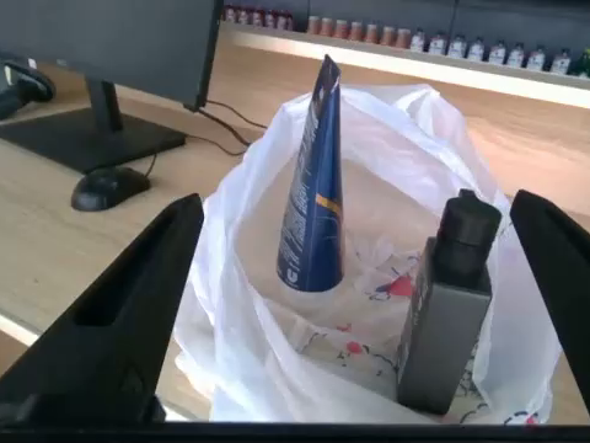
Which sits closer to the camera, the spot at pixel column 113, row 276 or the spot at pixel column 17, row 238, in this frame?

spot at pixel column 113, row 276

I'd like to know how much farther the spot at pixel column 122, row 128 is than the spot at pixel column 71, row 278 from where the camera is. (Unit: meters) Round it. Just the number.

0.28

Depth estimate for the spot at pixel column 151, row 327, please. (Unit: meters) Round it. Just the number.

0.09

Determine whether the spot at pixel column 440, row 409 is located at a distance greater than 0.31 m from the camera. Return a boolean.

false

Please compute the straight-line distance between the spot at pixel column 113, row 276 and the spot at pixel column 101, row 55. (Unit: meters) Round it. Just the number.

0.54

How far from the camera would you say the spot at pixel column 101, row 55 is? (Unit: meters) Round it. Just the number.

0.53

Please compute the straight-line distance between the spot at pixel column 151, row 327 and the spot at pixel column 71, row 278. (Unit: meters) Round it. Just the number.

0.33

